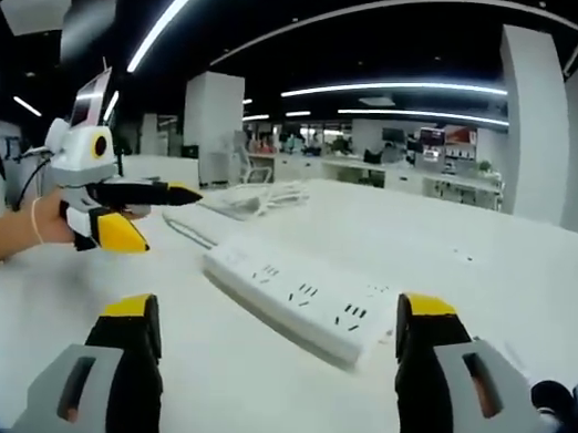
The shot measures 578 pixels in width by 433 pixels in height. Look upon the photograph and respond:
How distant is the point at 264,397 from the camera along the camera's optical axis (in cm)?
11.5

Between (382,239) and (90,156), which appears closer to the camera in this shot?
(90,156)

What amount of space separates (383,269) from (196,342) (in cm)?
23.3

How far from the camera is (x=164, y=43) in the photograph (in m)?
2.837

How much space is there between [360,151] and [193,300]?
487.3cm

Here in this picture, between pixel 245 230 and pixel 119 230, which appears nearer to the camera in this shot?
pixel 119 230

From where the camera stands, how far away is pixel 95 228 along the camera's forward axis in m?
0.150

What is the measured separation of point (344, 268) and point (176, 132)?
17.749 ft

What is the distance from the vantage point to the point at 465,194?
2.809 meters

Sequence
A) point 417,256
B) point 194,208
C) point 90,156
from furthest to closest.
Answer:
point 194,208, point 417,256, point 90,156

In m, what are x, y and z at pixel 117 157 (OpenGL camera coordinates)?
(-1.238, 0.402, -1.327)

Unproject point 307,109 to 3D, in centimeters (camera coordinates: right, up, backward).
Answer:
(42.5, 237.8, -481.4)

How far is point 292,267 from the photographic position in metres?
0.223

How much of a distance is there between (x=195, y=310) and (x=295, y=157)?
294.8 cm

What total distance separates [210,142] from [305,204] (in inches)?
166.04

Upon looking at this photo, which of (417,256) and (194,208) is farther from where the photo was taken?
(194,208)

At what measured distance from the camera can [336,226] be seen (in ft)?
1.463

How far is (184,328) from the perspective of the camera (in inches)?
6.59

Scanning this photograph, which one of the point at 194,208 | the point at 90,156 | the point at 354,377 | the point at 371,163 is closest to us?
the point at 354,377

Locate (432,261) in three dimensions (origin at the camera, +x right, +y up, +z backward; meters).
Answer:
(0.212, -0.071, -0.296)

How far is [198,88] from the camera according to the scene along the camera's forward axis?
4.027m

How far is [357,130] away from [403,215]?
4606 mm

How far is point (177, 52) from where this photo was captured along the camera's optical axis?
3.248 m
